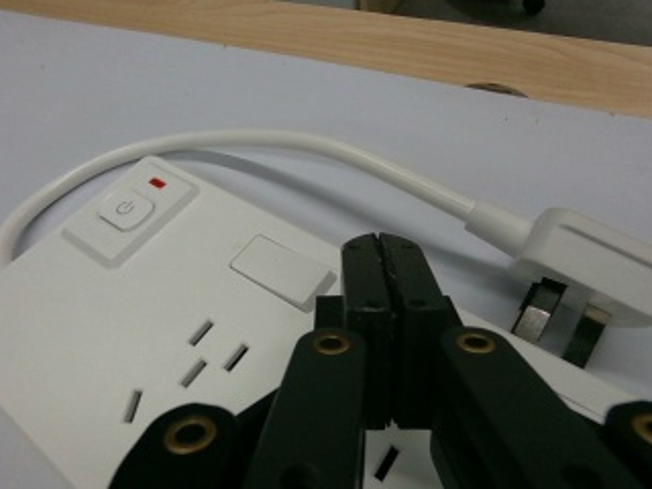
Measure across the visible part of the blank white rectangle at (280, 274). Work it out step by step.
Actual size ≈ 1.3 cm
Opposite edges: (271, 290), (294, 251)
Size in the image = √((294 - 271)² + (290 - 251)²) = 45 px
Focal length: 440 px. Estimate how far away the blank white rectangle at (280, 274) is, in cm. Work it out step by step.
Distance from the camera = focal length × actual size / size in the image = 440 × 1.3 / 45 = 12.7 cm
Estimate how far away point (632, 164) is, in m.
0.174
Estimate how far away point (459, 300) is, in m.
0.145
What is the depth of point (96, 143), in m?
0.209
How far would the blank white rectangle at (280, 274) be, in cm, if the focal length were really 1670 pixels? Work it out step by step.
Distance from the camera = focal length × actual size / size in the image = 1670 × 1.3 / 45 = 48.2 cm
